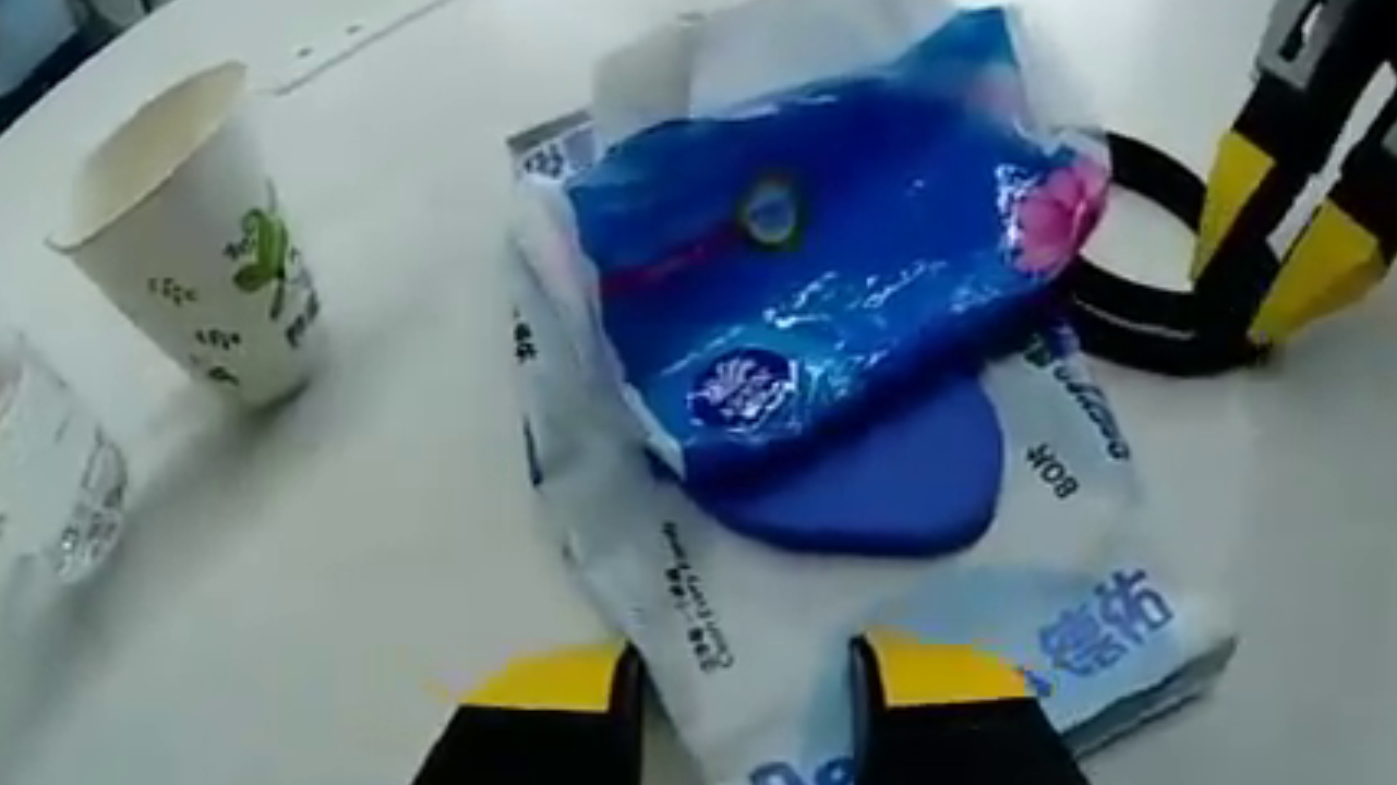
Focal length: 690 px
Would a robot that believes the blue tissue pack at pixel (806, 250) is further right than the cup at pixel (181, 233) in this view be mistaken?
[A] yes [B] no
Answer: B
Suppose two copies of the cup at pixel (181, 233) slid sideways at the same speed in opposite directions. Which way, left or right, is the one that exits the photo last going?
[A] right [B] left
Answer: A
